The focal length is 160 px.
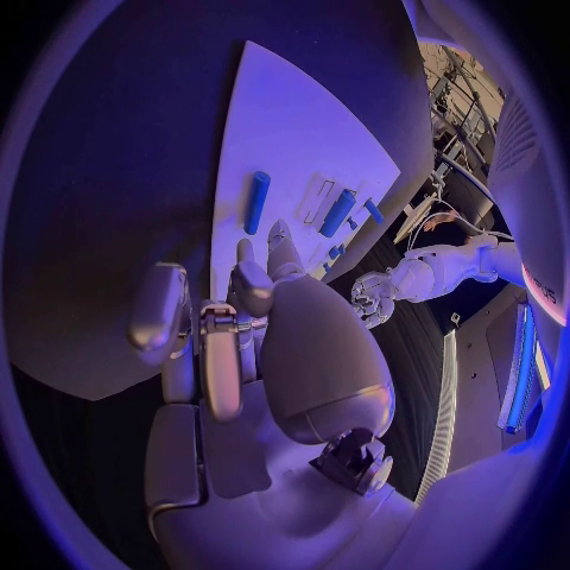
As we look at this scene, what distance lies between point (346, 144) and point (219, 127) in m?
0.143

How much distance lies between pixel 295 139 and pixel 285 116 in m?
0.022

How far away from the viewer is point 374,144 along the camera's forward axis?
0.563ft

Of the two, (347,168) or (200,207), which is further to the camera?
(347,168)

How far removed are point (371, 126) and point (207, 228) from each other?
218 millimetres

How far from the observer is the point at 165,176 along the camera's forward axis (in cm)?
8.6

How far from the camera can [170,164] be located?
82 millimetres

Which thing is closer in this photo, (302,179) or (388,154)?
(302,179)

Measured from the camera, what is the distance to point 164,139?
68 mm

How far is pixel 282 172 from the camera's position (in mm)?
139

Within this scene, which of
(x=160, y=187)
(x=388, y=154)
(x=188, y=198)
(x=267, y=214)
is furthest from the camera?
(x=388, y=154)

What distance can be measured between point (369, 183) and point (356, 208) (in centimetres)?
4.8

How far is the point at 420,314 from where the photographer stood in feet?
5.284

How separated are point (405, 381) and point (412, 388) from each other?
0.477 feet

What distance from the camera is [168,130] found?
65mm

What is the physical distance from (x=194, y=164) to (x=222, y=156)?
0.021 m

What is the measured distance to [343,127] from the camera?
0.131 m

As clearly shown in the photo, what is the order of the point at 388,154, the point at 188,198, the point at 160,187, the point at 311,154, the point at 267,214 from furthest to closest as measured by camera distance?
1. the point at 388,154
2. the point at 267,214
3. the point at 311,154
4. the point at 188,198
5. the point at 160,187

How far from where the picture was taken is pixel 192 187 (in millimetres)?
105

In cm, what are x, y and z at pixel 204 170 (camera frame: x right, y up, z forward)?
(-5.7, 6.8, 10.1)

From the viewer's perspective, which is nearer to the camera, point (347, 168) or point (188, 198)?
point (188, 198)

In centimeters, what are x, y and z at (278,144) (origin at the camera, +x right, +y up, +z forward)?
(-0.1, 9.4, 11.5)

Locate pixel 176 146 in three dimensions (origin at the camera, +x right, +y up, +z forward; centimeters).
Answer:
(-6.8, 7.1, 7.7)
